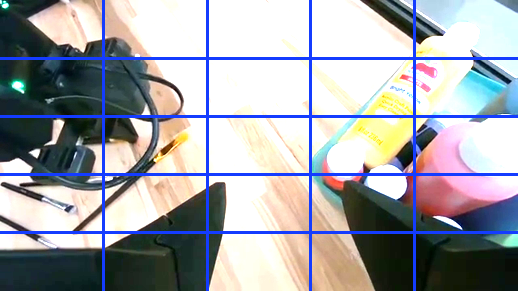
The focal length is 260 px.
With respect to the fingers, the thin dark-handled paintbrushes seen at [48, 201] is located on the left.
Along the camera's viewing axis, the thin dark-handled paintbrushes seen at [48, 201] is 34.2cm out.
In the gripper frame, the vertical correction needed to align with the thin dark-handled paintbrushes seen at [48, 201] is 13.5cm down.
